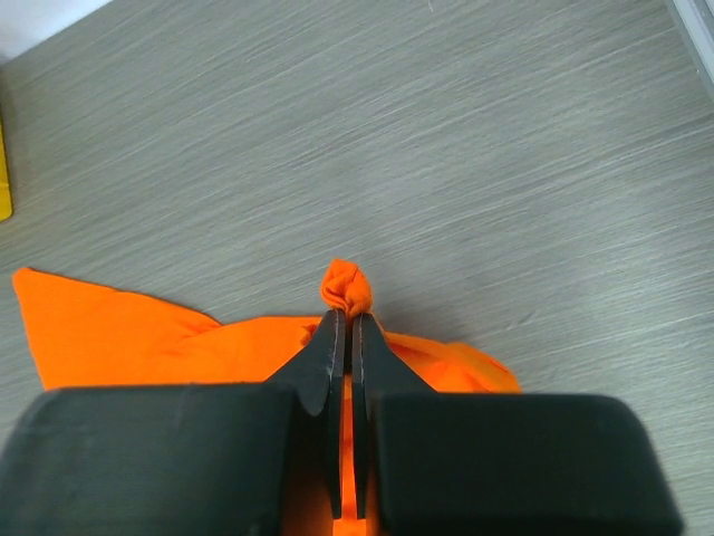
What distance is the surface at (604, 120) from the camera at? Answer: 365 mm.
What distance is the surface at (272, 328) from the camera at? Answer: 427 mm.
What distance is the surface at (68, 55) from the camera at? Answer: 555 mm.
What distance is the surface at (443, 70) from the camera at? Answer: 409 mm.
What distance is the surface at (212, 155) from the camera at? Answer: 473 mm.
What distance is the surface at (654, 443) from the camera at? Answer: 332 mm.
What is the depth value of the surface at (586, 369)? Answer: 350 mm.
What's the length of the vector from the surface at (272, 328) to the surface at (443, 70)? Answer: 295 mm.
